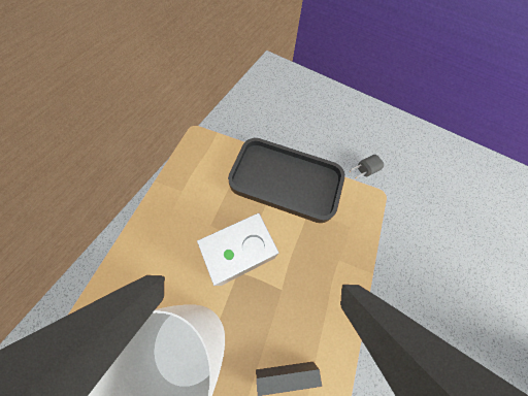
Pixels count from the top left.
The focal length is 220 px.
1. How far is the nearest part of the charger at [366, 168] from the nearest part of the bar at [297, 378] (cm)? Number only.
22.5
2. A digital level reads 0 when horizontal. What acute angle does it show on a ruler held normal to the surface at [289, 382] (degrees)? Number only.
90
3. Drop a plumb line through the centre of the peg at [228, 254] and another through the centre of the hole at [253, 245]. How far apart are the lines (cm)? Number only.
2.5
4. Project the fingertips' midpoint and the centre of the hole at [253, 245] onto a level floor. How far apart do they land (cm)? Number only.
3.8
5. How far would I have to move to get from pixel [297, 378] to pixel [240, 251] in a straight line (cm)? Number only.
13.0
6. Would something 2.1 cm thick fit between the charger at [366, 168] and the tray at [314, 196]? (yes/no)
No
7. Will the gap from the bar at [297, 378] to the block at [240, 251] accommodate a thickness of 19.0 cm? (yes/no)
No
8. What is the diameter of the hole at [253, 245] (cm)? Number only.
2.3
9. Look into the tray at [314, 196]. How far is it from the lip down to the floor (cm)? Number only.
1.0
